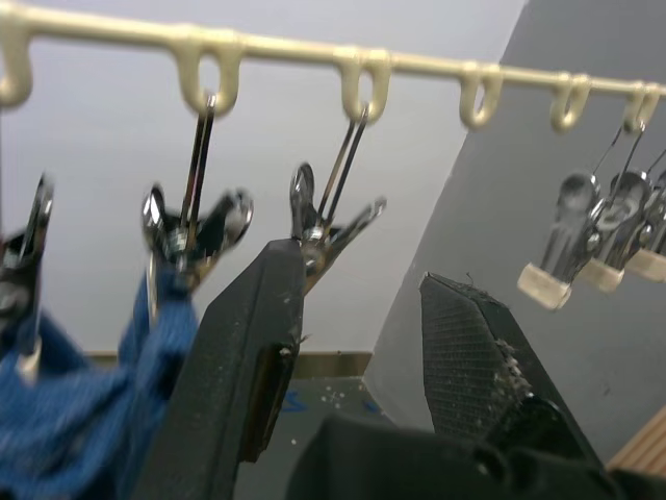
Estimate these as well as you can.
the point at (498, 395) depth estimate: 2.7 inches
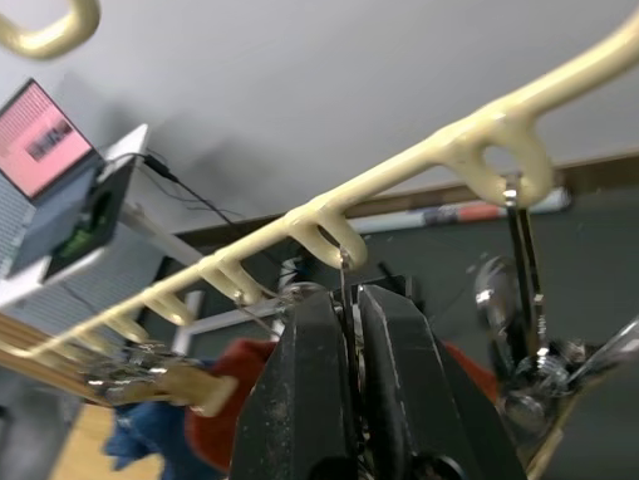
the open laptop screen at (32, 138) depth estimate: 45.4 inches
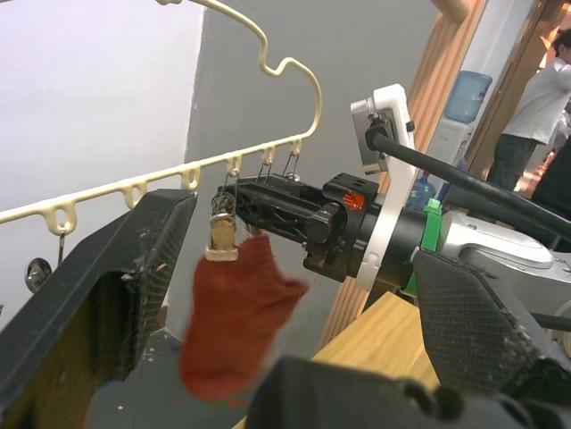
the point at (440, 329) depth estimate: 3.5 inches
